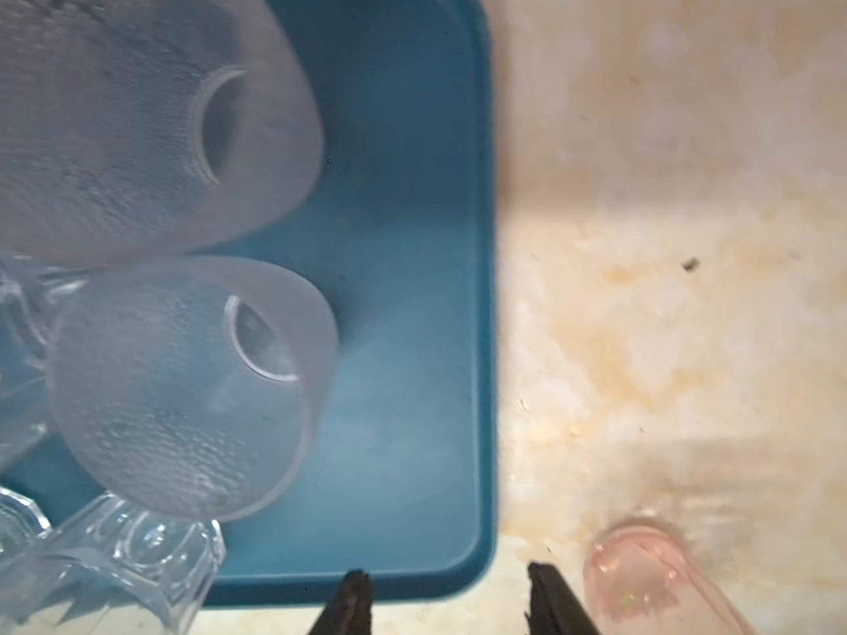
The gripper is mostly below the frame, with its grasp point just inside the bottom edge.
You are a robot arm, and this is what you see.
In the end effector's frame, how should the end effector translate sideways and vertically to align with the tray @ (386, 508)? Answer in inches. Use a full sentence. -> Move the gripper 1.2 in to the left and 3.2 in down.
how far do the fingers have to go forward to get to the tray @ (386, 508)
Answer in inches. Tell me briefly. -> The tray is 4.4 in ahead.
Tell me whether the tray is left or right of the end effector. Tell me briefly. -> That's left.
